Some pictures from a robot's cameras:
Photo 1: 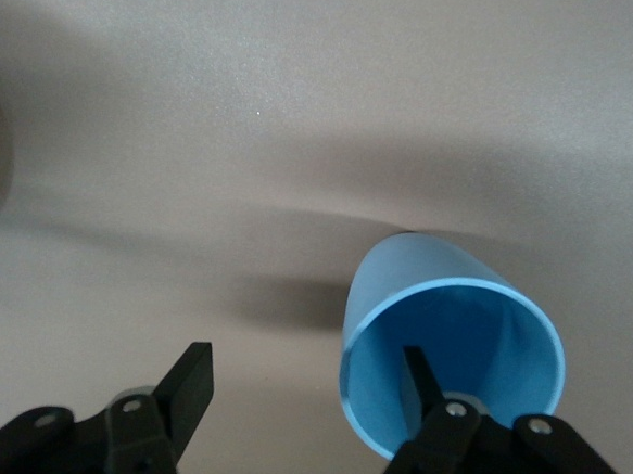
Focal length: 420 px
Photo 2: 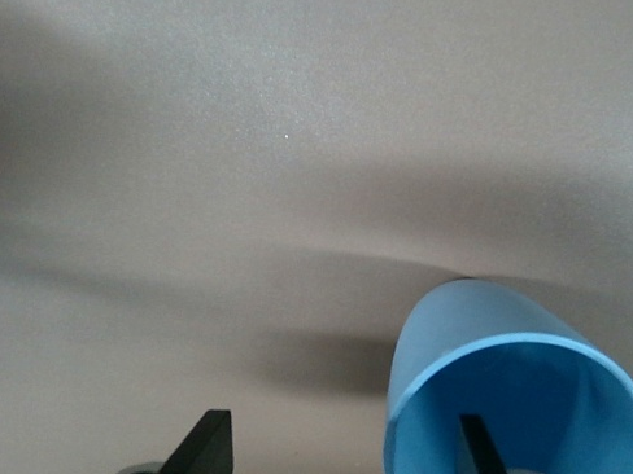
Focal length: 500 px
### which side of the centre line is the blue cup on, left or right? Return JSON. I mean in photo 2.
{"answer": "right"}

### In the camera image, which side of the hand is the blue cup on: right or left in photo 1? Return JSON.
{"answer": "right"}

